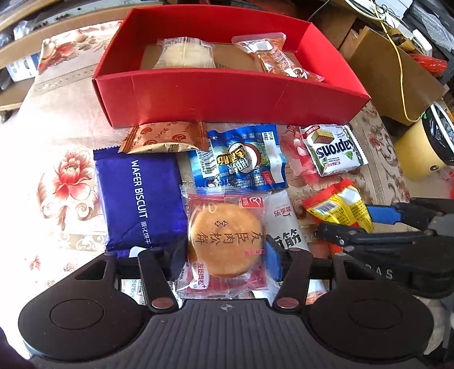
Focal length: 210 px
**Sweeping your eyes across from the left edge, would the red box at pixel [133, 96] be seen after or before the midpoint?**
Before.

**After rotating the image 180 degrees, would the round pale cake be shown higher than the brown packet at pixel [163, 136]?**
Yes.

**Which of the round pale cake or the brown packet at pixel [163, 136] survives longer if the picture is cropped upward from its bottom?**
The brown packet.

